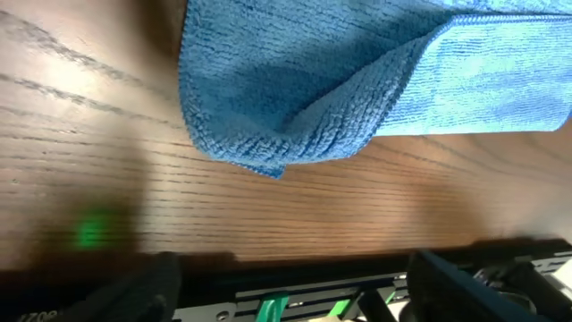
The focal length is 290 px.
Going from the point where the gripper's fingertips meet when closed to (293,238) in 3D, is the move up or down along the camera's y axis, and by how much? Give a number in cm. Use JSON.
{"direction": "down", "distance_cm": 2.7}

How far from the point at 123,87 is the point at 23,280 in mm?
134

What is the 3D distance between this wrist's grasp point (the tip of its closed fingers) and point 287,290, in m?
0.155

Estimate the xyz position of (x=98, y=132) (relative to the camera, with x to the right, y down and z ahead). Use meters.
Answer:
(-0.089, -0.014, 0.135)

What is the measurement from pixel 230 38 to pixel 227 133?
43 mm

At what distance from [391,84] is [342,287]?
19.9 cm

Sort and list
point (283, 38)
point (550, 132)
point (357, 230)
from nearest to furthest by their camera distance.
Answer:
point (283, 38) < point (357, 230) < point (550, 132)

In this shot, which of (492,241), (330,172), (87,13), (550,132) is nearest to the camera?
(87,13)

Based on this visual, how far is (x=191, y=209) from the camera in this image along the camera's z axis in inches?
7.06

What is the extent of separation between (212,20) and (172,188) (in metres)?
0.093

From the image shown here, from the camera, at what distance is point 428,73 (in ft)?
0.556

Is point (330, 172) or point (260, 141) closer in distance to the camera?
point (260, 141)

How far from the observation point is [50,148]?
0.132m

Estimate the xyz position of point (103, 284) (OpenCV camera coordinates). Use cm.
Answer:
(-12.1, 8.1, 18.8)

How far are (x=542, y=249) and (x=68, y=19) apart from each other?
59.1cm

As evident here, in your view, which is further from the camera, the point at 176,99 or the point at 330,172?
the point at 330,172

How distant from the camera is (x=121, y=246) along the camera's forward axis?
176mm

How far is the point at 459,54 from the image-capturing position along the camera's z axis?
0.559 feet

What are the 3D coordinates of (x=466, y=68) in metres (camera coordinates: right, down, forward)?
(0.111, -0.058, 0.178)

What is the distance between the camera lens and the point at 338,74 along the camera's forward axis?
156 mm

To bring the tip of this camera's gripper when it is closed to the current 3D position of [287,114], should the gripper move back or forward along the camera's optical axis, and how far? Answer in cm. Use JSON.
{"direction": "forward", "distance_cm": 6.2}

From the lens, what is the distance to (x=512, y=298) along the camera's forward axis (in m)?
0.381

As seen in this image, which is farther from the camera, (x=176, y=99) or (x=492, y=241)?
(x=492, y=241)

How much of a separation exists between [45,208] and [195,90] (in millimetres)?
102

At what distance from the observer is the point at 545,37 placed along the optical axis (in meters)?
0.187

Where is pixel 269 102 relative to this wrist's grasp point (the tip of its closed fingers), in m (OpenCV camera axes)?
(-0.009, -0.065, 0.056)

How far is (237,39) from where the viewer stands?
131 millimetres
